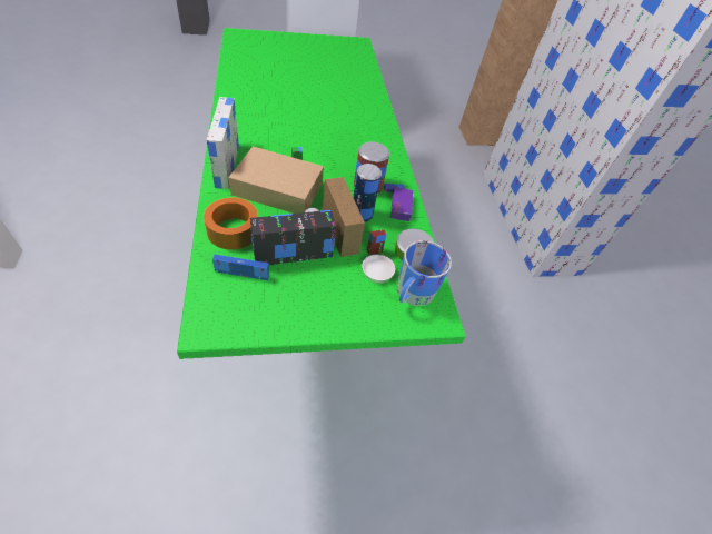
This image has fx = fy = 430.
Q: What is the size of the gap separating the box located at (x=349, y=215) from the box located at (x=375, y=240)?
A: 1.9 centimeters
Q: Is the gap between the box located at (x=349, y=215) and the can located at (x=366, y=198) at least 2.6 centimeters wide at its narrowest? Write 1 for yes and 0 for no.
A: 0
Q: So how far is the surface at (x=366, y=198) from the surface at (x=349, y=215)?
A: 8.8 centimeters
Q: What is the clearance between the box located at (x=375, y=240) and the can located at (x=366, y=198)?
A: 7.8 centimeters
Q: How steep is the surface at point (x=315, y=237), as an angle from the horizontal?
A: 90 deg
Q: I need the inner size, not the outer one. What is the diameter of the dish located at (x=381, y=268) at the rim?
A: 6.7 centimeters
